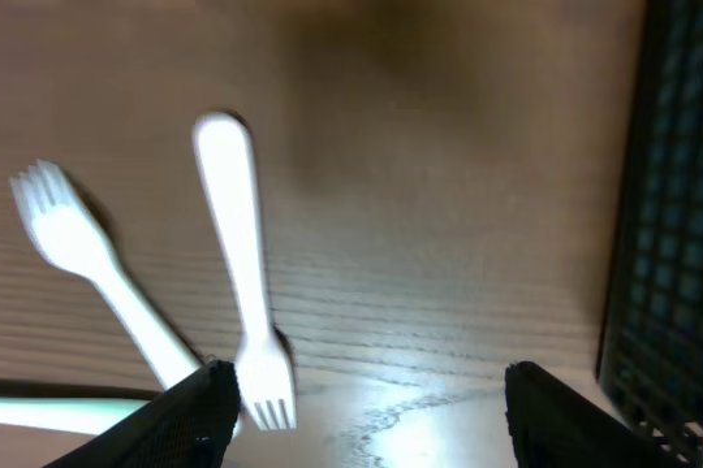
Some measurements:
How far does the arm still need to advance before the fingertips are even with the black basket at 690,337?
About 4.7 cm along the axis.

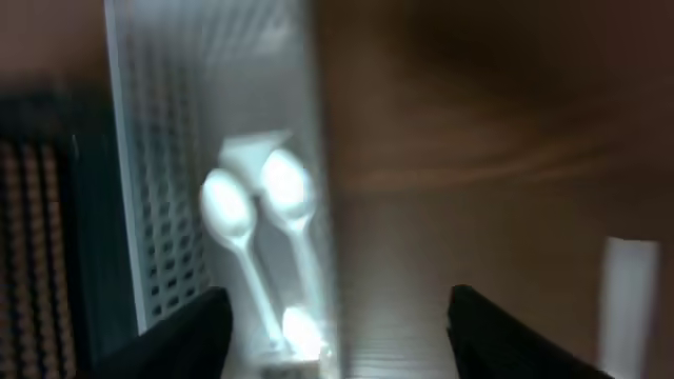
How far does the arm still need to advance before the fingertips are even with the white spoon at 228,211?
About 19.2 cm along the axis.

